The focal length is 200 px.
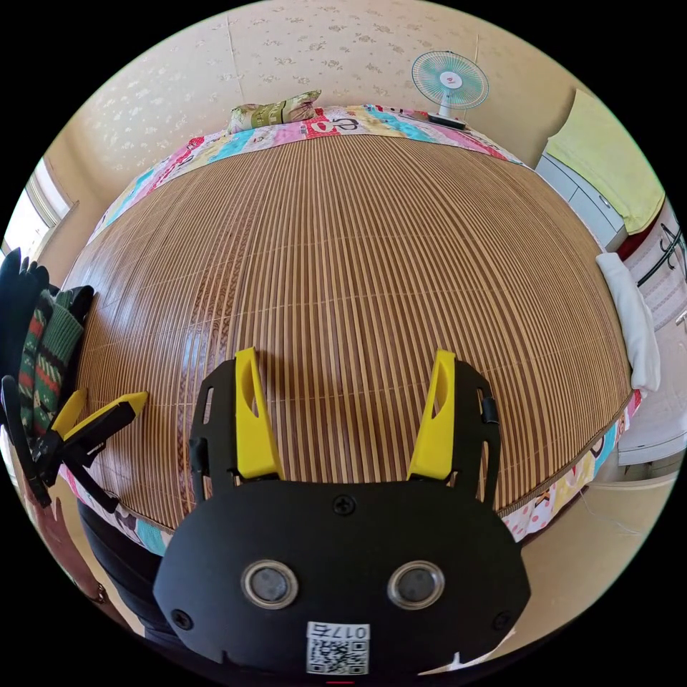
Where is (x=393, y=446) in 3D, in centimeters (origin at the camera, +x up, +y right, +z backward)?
(-7.3, 3.9, -14.0)

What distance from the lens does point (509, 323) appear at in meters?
0.174

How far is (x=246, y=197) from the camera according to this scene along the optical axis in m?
0.277

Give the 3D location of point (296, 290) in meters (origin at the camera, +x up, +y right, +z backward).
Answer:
(0.059, -0.046, -0.191)

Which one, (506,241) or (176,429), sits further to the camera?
(506,241)

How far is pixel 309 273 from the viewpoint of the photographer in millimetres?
199

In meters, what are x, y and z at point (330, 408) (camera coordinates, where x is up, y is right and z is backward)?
(-0.045, -0.009, -0.150)

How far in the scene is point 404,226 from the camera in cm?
22.3

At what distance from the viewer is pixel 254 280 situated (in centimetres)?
20.1

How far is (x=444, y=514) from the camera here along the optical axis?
41 mm

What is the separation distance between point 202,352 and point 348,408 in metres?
0.154

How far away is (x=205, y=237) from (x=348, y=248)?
0.236 m

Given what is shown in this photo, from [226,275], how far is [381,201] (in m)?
0.240

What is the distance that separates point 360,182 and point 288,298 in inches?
10.25

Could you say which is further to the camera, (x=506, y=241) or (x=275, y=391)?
(x=506, y=241)

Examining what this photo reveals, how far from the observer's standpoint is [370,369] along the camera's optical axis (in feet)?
0.527

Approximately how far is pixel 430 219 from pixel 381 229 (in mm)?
82

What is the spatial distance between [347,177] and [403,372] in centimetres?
34.9

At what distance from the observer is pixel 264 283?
0.197 meters

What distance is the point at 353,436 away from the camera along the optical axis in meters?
0.143
